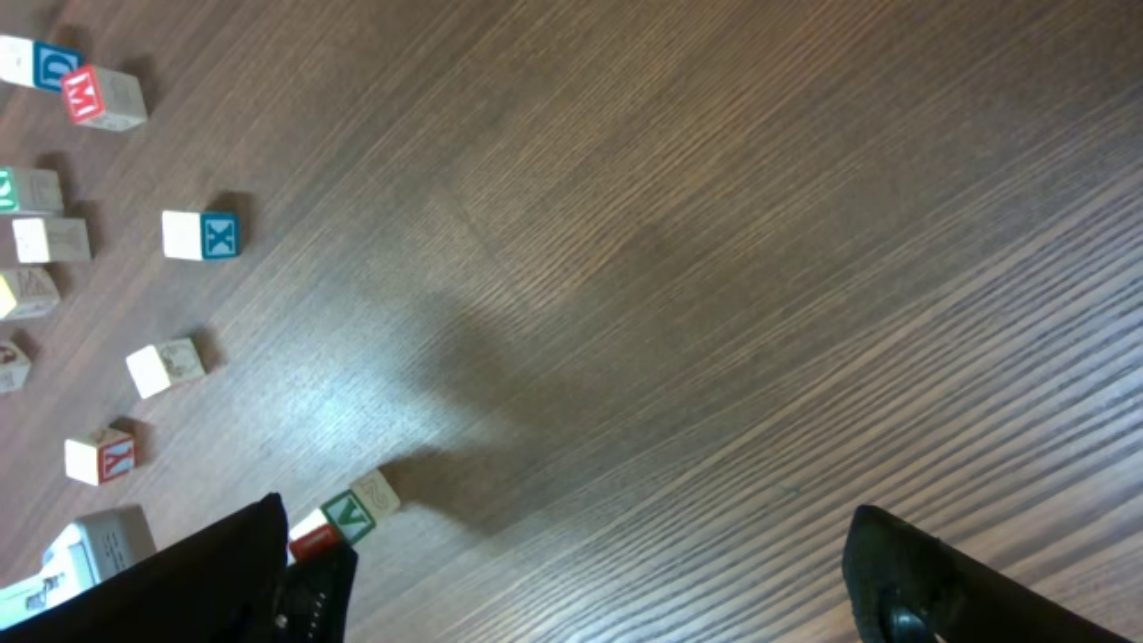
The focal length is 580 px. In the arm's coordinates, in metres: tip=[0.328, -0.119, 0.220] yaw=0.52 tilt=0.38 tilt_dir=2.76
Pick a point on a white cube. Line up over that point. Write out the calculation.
White cube: at (165, 365)
Spot straight below the gripper: (671, 330)
Offset right in the picture ≈ -0.336 m
Offset up in the picture ≈ -0.035 m
Picture right, in the arm's axes = (cos(yaw), sin(yaw)) = (cos(0.52), sin(0.52)) = (0.868, 0.497)
Picture up, in the arm's axes = (-sin(yaw), cos(yaw)) = (-0.497, 0.868)
Move = offset right × picture right + offset up × picture up = -0.336 × (0.868, 0.497) + (-0.035) × (-0.497, 0.868) = (-0.274, -0.197) m
Target = tip + move = (0.328, -0.119) + (-0.274, -0.197) = (0.054, -0.316) m
Length of the move = √((-0.274)² + (-0.197)²) = 0.337 m
Lined up already (within 0.02 m)? 0.337 ≥ 0.02, so no
